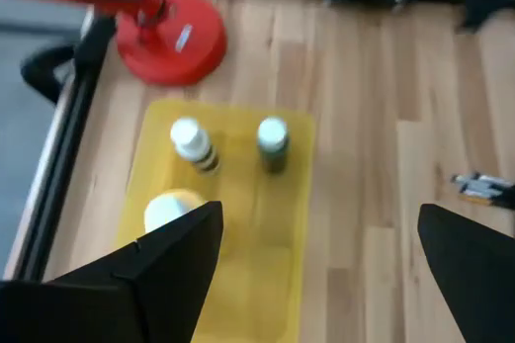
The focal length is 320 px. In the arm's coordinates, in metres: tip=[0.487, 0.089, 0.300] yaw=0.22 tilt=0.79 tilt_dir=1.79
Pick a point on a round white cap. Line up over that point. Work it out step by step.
Round white cap: pixel (167, 209)
Spot straight below the gripper: (303, 290)
Gap right in the picture ≈ -0.096 m
Gap up in the picture ≈ 0.038 m
Picture right, in the arm's axes = (cos(yaw), sin(yaw)) = (cos(0.22), sin(0.22)) = (0.976, 0.218)
Picture up, in the arm's axes = (-sin(yaw), cos(yaw)) = (-0.218, 0.976)
Move = gap right × picture right + gap up × picture up = -0.096 × (0.976, 0.218) + 0.038 × (-0.218, 0.976) = (-0.102, 0.016) m
New position = tip + move = (0.487, 0.089) + (-0.102, 0.016) = (0.385, 0.105) m
Length of the move = √((-0.102)² + 0.016²) = 0.103 m
Lined up before the move (within 0.02 m)? 0.103 ≥ 0.02, so no
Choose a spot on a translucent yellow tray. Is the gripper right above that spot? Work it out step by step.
Translucent yellow tray: pixel (250, 312)
Spot straight below the gripper: (303, 290)
Gap right in the picture ≈ -0.057 m
Gap up in the picture ≈ -0.023 m
Picture right, in the arm's axes = (cos(yaw), sin(yaw)) = (cos(0.22), sin(0.22)) = (0.976, 0.218)
Picture up, in the arm's axes = (-sin(yaw), cos(yaw)) = (-0.218, 0.976)
Move = gap right × picture right + gap up × picture up = -0.057 × (0.976, 0.218) + (-0.023) × (-0.218, 0.976) = (-0.051, -0.035) m
New position = tip + move = (0.487, 0.089) + (-0.051, -0.035) = (0.436, 0.054) m
Length of the move = √((-0.051)² + (-0.035)²) = 0.062 m
Lined up (within 0.02 m)? 0.062 ≥ 0.02, so no
